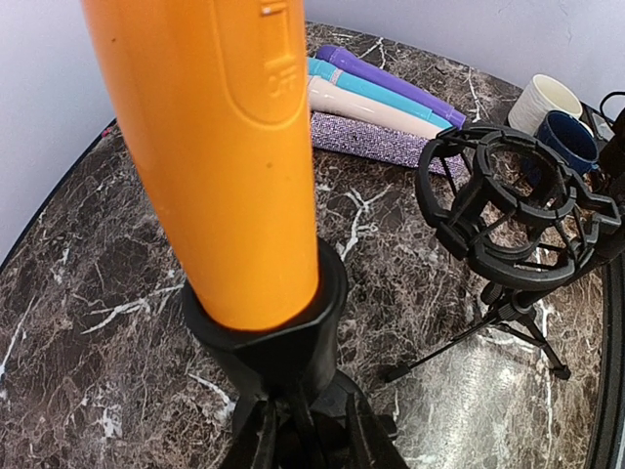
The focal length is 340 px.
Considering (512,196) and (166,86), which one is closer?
(166,86)

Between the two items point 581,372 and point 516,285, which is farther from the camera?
point 581,372

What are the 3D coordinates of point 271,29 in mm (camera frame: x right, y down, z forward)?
(-4, -28, 39)

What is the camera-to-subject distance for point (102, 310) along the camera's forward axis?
286 mm

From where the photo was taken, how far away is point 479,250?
12.1cm

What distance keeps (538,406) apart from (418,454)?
0.441 ft

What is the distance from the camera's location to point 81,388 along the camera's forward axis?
24.6cm

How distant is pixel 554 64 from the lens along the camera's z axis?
0.477 metres

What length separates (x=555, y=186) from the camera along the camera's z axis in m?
0.126

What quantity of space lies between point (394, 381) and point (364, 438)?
0.220 meters

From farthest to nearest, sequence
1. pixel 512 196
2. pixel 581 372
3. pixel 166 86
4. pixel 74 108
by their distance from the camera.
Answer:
pixel 74 108 → pixel 581 372 → pixel 512 196 → pixel 166 86

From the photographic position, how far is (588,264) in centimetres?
15.2

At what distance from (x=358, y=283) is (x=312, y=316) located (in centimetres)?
23.6

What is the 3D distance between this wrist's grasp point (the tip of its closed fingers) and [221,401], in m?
0.195

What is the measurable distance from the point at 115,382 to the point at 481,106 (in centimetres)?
59.9

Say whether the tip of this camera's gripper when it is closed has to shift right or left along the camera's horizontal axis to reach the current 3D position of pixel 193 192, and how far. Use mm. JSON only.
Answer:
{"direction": "left", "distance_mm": 20}

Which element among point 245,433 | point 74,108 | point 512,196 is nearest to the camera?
point 245,433

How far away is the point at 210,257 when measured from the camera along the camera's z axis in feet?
0.204

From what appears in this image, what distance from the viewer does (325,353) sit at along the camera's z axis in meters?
0.087

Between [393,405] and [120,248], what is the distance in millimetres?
308

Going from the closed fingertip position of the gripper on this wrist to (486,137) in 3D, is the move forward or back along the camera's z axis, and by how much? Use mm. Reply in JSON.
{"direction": "forward", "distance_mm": 43}

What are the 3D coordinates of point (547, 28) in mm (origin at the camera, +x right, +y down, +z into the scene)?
(455, -388, 427)

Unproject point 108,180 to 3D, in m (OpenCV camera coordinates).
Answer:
(-0.244, -0.070, 0.366)

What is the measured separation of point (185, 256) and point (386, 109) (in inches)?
14.84

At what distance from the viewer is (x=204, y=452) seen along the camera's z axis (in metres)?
0.229

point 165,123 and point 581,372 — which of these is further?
point 581,372

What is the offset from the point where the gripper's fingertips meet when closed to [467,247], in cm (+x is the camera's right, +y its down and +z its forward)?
(6.3, -4.9, 3.2)
